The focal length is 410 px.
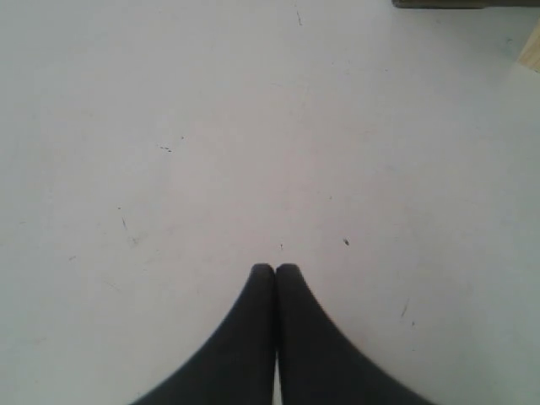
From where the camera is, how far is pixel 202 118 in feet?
1.048

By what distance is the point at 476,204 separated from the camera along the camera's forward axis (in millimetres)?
271

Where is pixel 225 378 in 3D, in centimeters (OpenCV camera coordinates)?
(-0.7, 3.0, 6.5)

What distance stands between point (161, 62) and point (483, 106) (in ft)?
0.899

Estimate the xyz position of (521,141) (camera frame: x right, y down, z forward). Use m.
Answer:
(0.190, -0.032, 0.316)

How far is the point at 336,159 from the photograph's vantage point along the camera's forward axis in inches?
11.68

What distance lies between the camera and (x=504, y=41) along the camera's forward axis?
16.41 inches

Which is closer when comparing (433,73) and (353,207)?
(353,207)

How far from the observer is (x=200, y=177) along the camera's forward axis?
279 mm

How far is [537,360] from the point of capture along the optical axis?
0.206m

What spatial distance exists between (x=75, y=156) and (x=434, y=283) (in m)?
0.242

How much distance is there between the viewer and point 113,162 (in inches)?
11.21

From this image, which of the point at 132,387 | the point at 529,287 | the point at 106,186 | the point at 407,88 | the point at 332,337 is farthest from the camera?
the point at 407,88

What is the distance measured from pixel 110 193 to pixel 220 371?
0.728 ft

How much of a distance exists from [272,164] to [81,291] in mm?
142

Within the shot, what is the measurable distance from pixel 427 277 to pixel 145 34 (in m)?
0.322

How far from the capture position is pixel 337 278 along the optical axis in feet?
0.760

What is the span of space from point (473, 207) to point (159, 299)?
202 mm

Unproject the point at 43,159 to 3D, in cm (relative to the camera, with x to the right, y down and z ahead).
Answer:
(-15.2, -1.7, 28.3)

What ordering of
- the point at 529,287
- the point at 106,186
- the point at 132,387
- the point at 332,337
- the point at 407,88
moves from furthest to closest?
the point at 407,88 → the point at 106,186 → the point at 529,287 → the point at 132,387 → the point at 332,337

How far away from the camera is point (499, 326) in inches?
8.49

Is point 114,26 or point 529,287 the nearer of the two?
point 529,287
